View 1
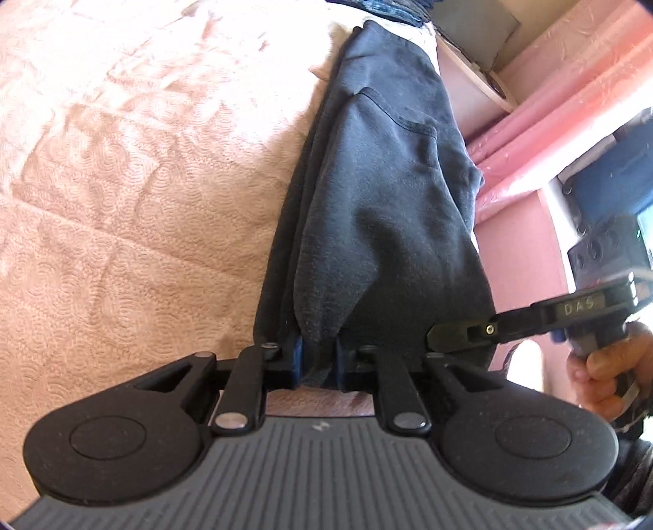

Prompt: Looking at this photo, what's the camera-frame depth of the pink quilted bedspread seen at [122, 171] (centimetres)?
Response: 19.2

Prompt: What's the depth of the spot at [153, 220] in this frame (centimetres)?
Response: 18.9

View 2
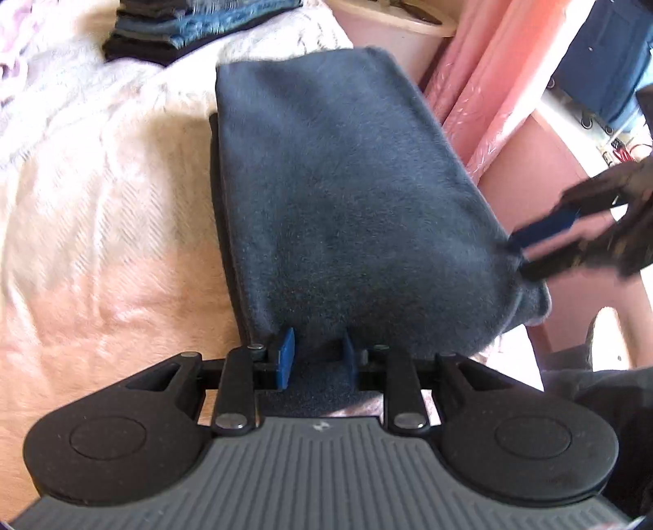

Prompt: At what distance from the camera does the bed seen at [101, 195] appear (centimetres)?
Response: 23.1

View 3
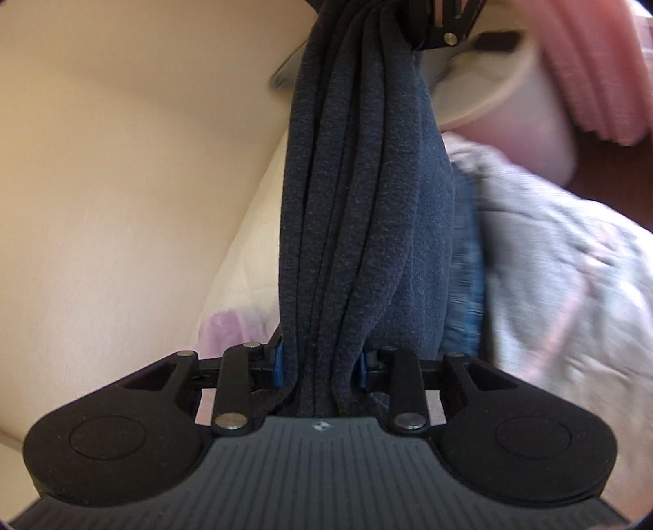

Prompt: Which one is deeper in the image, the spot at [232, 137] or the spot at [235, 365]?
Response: spot at [232, 137]

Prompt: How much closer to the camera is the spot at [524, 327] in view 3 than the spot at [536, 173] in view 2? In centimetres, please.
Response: 38.0

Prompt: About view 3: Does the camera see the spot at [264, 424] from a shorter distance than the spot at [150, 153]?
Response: yes

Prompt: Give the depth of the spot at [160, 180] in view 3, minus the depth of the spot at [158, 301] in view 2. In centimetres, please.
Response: 56.8

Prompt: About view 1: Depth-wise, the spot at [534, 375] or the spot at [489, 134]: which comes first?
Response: spot at [534, 375]

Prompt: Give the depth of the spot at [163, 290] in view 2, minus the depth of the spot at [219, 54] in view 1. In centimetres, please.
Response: -8.2

